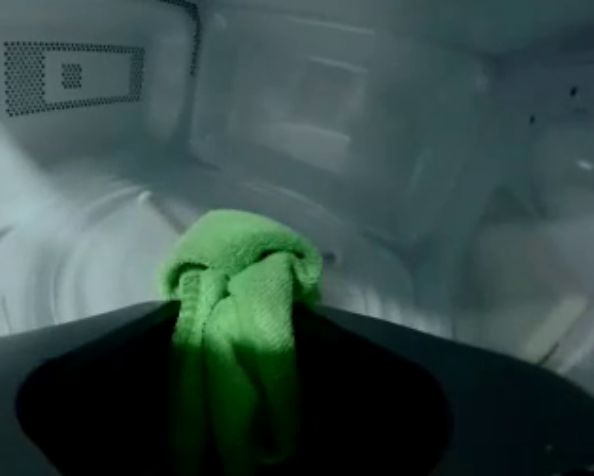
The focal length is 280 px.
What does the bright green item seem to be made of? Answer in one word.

Fabric

Looking at this photo, what's the depth of the point at column 244, row 195 (inches)?

Maybe 10.9 in.

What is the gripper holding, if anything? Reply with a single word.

Cloth

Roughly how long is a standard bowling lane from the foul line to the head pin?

About 60 feet (18 metres)

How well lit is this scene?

It is rather dim, with a cool bluish tint and deep shadows near the bottom.

